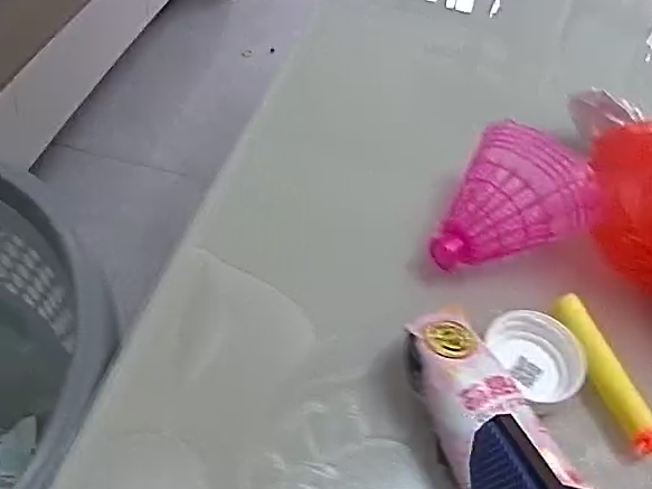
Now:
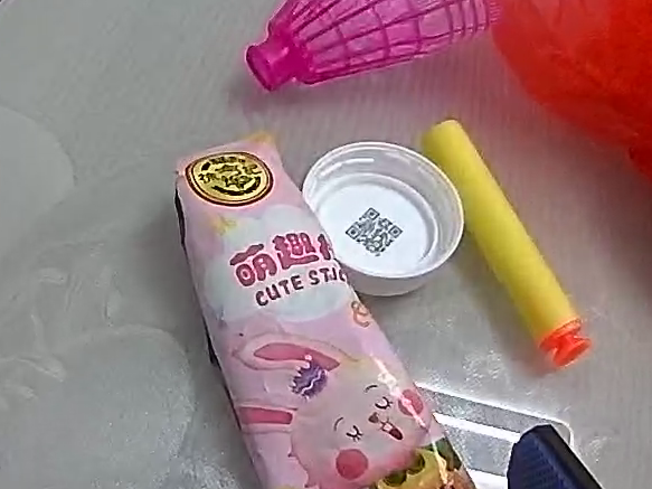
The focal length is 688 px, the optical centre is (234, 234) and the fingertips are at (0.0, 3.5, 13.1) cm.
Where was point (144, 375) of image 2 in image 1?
[392, 472]
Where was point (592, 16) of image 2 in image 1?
out of view
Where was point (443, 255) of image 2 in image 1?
[574, 386]
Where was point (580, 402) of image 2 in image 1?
out of view
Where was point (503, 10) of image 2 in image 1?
[601, 210]
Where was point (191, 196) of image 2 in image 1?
[428, 352]
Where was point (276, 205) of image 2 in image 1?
[482, 357]
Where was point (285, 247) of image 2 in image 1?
[492, 385]
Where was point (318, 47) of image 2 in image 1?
[482, 241]
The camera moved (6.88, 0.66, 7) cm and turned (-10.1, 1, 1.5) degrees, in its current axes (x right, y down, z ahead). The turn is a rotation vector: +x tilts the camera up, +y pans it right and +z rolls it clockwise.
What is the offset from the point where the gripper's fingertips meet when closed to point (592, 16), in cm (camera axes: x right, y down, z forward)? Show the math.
In image 1: out of view, so can't triangulate
Depth ≈ 16.1 cm
Right of the camera ≈ 9.7 cm
Down from the camera ≈ -5.9 cm
Offset = (right, down, depth) - fingertips = (9.7, -5.9, 16.1) - (0.0, 3.5, 13.1) = (9.7, -9.4, 3.0) cm
Between the fingers? no
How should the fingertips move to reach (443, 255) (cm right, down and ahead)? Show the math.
In image 1: (574, 386)
Lens distortion: too large to triangulate
Depth ≈ 15.9 cm
Right of the camera ≈ 5.0 cm
Down from the camera ≈ 0.5 cm
Offset = (right, down, depth) - fingertips = (5.0, 0.5, 15.9) - (0.0, 3.5, 13.1) = (5.0, -3.0, 2.8) cm
Between the fingers? no
